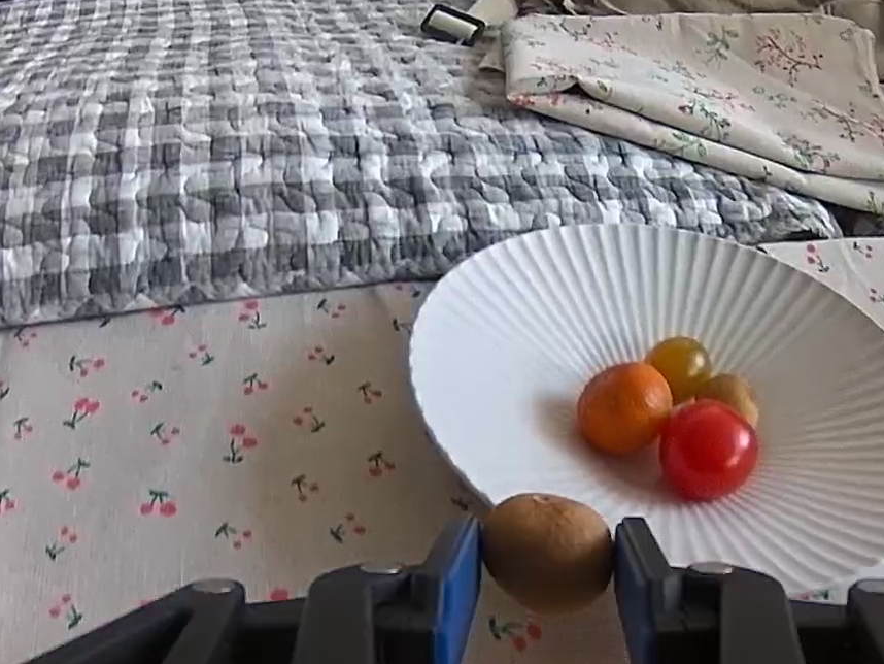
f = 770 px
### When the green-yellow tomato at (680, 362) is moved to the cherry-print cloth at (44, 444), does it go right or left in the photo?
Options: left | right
left

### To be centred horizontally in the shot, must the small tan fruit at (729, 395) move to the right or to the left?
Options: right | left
left

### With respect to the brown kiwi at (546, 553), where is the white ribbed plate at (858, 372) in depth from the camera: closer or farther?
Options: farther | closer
farther

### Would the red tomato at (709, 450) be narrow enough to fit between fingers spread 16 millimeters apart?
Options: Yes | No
No

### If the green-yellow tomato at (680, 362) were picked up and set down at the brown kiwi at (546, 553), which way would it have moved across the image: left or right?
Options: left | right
left

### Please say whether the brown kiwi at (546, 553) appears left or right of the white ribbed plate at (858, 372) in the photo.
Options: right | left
left

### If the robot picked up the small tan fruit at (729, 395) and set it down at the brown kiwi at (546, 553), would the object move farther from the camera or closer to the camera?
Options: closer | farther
closer

